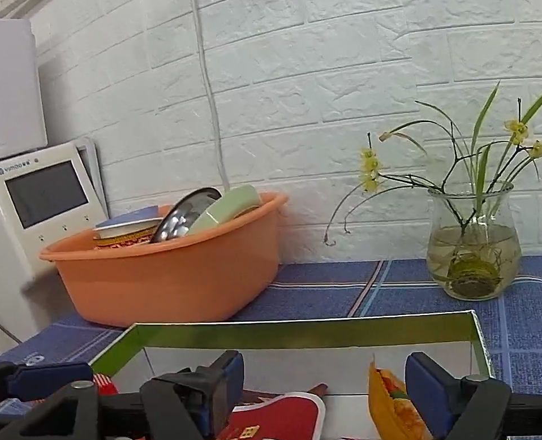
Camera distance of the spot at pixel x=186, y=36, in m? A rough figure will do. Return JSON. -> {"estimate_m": 0.65}
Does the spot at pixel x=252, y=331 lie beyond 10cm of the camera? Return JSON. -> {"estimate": true}
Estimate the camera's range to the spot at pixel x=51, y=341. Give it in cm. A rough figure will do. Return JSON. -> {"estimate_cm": 52}
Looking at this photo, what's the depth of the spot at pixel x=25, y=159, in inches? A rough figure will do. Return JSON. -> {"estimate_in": 27}
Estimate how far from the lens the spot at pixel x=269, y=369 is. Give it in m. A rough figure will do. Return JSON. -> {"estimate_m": 0.32}
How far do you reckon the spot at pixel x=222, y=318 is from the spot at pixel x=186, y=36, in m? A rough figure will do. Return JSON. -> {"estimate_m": 0.46}
